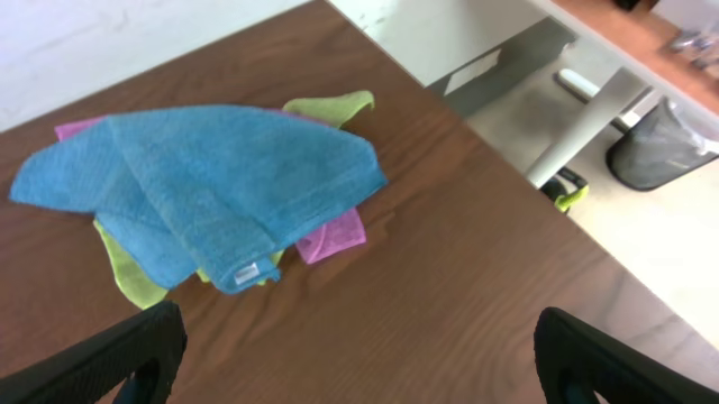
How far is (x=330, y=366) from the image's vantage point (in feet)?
1.039

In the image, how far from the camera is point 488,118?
1.505 meters

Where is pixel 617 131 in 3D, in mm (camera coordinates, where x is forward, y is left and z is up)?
(1533, -1109, 291)

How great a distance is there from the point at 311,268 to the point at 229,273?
96 millimetres

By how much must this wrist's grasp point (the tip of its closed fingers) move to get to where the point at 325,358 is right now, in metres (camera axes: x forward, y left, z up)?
(0.224, 0.027, -0.104)

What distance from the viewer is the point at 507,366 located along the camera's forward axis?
12.87 inches

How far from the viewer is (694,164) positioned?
1.270m

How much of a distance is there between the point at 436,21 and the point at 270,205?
0.684 metres

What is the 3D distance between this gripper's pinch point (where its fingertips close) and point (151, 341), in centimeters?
4.8

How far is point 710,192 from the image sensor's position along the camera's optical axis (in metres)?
1.447

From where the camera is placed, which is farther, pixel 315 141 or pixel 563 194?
pixel 563 194

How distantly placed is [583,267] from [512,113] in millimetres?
1303

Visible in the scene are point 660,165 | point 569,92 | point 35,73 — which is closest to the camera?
point 35,73

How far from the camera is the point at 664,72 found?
19.76 inches

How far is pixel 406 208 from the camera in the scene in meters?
0.391

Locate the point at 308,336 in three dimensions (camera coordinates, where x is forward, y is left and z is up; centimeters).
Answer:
(32.6, 4.3, -12.2)

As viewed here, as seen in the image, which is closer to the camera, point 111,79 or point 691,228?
point 111,79

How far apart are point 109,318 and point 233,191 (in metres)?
0.156

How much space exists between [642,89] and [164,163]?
0.708 metres

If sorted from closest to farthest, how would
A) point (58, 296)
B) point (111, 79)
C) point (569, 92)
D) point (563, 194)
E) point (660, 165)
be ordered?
1. point (58, 296)
2. point (111, 79)
3. point (563, 194)
4. point (660, 165)
5. point (569, 92)

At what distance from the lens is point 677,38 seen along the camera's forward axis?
0.528 metres

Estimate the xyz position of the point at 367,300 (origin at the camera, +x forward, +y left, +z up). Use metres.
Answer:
(0.345, -0.011, -0.094)

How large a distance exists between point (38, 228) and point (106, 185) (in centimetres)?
8.4

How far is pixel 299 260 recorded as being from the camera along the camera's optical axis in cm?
35.6

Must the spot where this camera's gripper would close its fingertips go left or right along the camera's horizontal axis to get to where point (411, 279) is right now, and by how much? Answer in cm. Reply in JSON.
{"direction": "right", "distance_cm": 5.4}

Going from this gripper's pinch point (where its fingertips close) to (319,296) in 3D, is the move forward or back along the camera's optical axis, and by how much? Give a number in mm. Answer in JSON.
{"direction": "forward", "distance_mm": 248}

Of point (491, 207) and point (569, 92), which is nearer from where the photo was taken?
point (491, 207)
